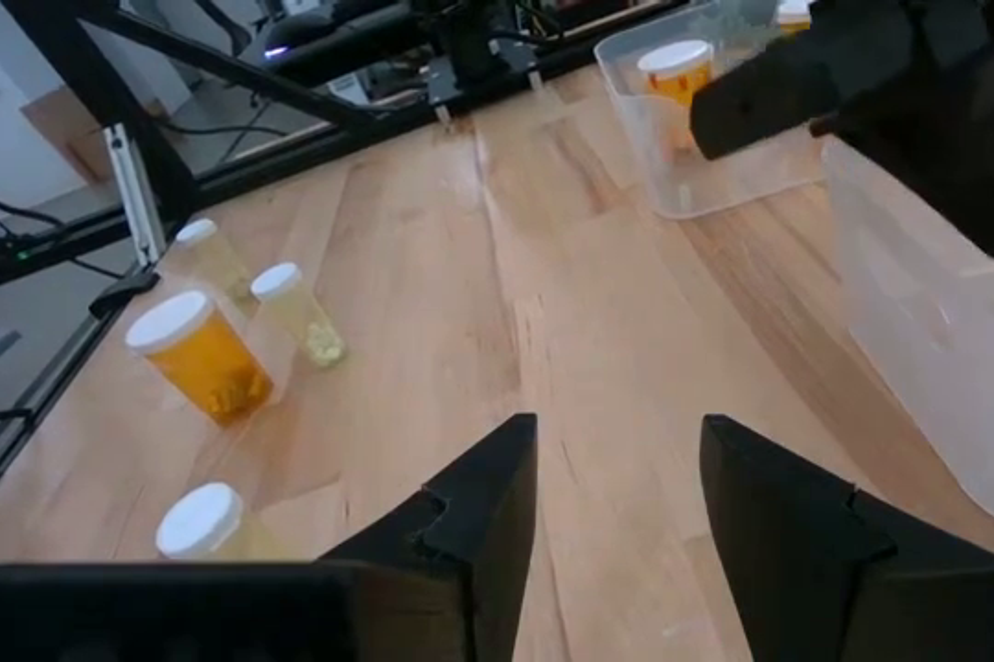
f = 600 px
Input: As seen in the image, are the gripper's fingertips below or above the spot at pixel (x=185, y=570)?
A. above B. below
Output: A.
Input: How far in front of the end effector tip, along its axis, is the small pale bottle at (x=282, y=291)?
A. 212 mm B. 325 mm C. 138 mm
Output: A.
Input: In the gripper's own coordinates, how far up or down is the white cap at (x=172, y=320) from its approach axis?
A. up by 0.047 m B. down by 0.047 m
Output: B.
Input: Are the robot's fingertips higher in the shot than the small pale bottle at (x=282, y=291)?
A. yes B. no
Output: B.
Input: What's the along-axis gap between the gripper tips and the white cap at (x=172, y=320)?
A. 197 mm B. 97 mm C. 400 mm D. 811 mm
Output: A.
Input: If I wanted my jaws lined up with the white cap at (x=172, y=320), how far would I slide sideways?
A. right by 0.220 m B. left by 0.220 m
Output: B.
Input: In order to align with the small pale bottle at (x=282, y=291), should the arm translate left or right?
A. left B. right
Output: A.
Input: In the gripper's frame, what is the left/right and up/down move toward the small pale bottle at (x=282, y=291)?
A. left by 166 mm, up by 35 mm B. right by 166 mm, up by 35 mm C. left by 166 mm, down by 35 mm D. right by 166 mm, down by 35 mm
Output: C.
